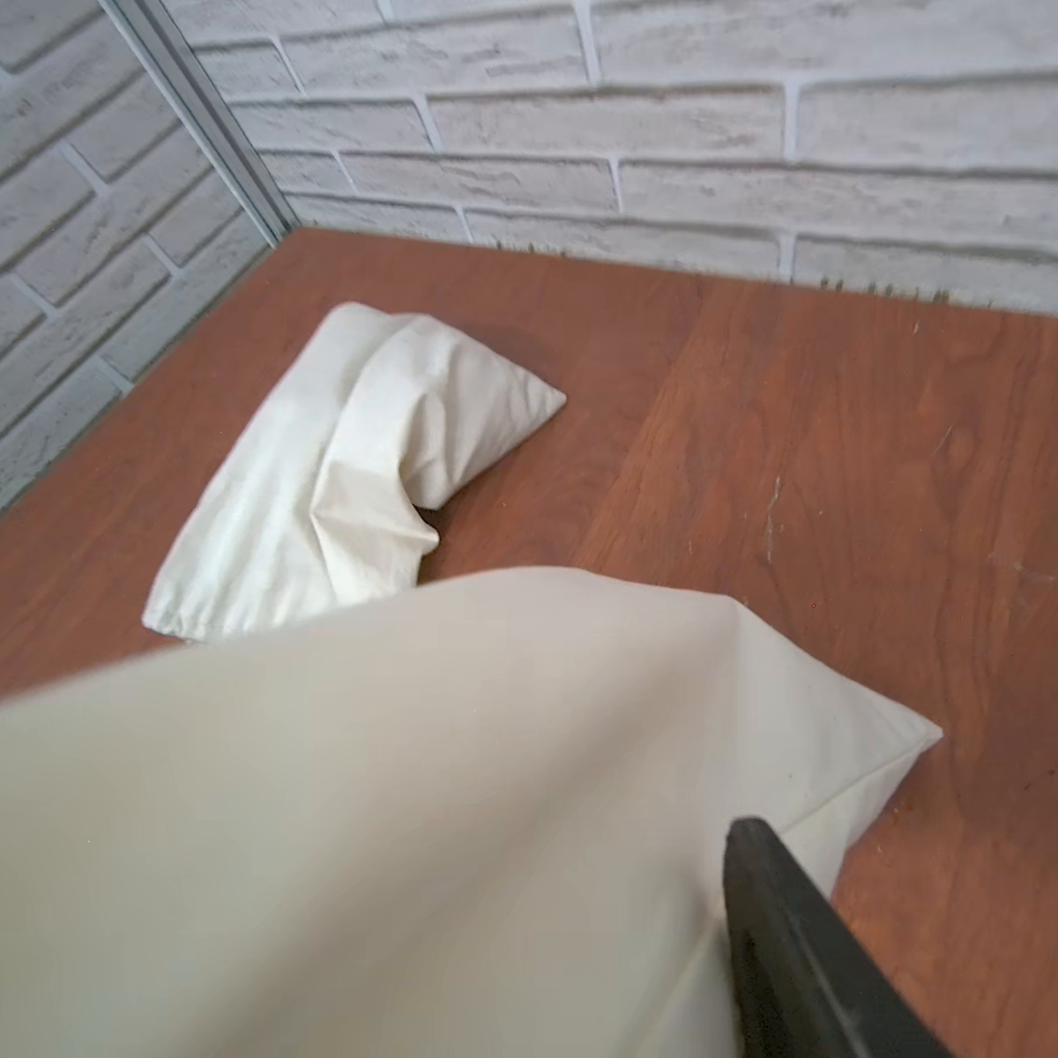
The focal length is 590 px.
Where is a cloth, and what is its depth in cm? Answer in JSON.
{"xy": [392, 413], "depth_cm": 34.0}
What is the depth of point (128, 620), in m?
0.424
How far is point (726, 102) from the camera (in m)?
0.391
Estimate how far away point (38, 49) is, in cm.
52.2
